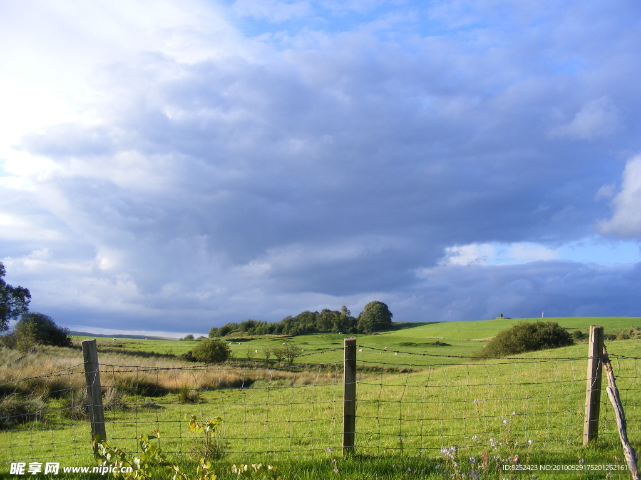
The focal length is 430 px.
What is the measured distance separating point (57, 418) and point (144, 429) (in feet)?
10.8

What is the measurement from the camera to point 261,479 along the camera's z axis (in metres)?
5.14

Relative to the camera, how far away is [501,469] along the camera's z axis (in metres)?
5.57

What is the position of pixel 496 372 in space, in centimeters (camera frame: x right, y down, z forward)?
(819, 616, 2000)

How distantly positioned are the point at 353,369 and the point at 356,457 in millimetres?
1263

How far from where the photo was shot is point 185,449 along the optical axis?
26.5ft

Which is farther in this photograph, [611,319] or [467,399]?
[611,319]

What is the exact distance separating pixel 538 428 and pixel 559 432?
23.1 inches

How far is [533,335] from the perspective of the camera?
34500mm

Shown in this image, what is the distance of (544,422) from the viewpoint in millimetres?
9164

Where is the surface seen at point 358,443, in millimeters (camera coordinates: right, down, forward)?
(730, 3930, 8297)

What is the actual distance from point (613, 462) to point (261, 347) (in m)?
47.8

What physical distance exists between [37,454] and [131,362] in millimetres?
24357

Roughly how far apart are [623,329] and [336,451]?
184 ft

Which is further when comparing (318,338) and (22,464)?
(318,338)

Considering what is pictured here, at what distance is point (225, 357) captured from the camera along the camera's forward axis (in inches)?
1452

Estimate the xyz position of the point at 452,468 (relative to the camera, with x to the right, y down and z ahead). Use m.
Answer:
(1.75, 3.04, 5.72)

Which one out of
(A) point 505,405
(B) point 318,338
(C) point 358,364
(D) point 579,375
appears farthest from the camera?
(B) point 318,338

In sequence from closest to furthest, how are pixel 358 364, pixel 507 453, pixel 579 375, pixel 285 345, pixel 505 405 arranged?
1. pixel 507 453
2. pixel 505 405
3. pixel 579 375
4. pixel 358 364
5. pixel 285 345

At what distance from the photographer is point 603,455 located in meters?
6.49

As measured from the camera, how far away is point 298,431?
9.93m

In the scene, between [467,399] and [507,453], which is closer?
[507,453]

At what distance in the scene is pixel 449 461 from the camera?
235 inches
